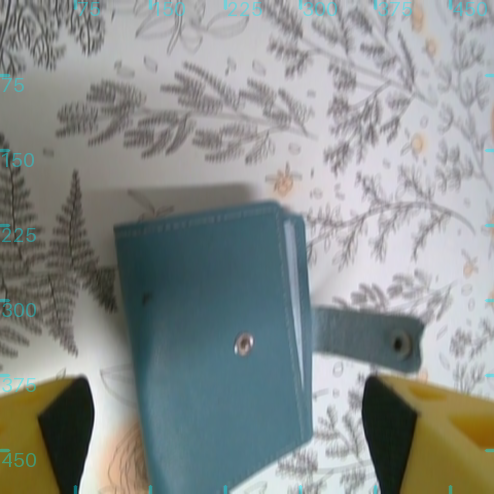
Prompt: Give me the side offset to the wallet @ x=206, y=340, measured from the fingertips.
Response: 0.7 centimeters left.

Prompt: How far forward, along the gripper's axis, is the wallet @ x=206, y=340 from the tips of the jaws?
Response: 4.3 centimeters.

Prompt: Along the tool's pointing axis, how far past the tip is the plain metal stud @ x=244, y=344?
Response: 5.0 centimeters.

